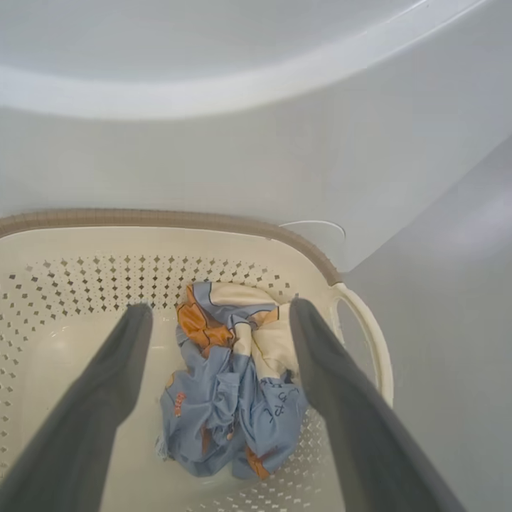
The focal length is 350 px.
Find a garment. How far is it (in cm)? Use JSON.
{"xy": [232, 399], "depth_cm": 24.8}
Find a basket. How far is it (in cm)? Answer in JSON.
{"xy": [26, 292], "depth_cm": 26.3}
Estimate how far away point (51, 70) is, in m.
0.166
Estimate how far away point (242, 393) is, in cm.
25.4
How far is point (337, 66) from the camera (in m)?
0.179
